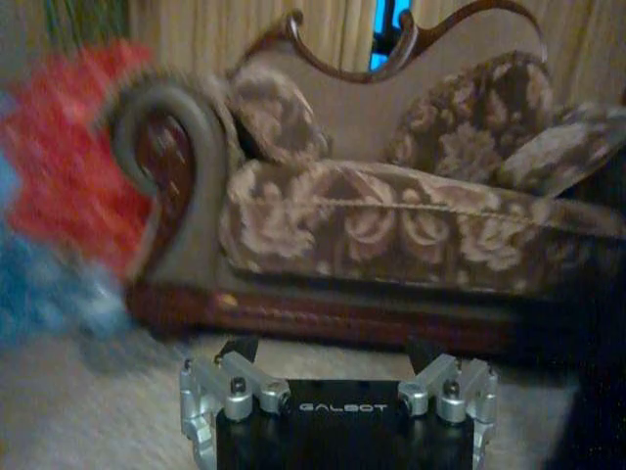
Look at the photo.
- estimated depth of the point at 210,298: 964 mm
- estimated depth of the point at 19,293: 943 mm
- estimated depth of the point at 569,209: 986 mm
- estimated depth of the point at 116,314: 972 mm
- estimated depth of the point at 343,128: 1665 mm
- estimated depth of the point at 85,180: 1013 mm
